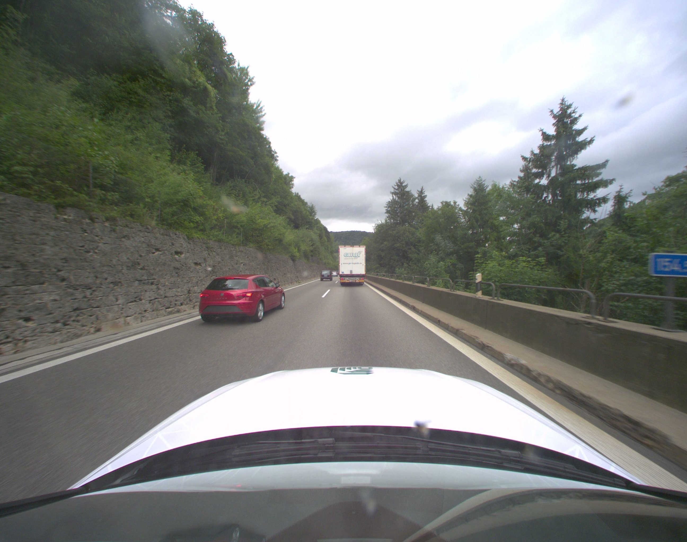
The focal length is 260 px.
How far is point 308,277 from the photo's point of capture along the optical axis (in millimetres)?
39563

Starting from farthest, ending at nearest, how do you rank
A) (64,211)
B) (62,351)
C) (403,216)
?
1. (403,216)
2. (64,211)
3. (62,351)

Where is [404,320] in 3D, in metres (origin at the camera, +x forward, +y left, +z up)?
(7.71, -1.70, -1.53)

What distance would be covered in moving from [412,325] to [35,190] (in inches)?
382

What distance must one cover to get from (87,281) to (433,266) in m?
23.8

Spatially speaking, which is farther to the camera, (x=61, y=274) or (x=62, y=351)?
(x=61, y=274)

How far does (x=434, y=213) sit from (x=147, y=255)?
28.3 meters

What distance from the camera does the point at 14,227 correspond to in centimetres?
514

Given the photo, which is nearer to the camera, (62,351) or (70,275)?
(62,351)

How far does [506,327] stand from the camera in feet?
17.4

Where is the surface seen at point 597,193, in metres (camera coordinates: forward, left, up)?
(13.34, -12.92, 3.90)

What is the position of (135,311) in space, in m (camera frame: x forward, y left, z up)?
(7.37, 6.09, -1.20)

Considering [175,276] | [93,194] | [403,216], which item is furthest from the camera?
[403,216]

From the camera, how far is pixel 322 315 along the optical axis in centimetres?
870

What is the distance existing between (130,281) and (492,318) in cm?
980

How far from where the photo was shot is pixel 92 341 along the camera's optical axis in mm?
5653

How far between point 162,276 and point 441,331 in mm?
9114

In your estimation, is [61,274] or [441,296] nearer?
[61,274]

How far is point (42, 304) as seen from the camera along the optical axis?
5263 mm

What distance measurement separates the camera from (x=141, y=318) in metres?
7.55

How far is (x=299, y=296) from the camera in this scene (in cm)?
1565

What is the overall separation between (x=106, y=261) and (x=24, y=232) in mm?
1738

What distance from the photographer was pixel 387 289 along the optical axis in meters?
18.0
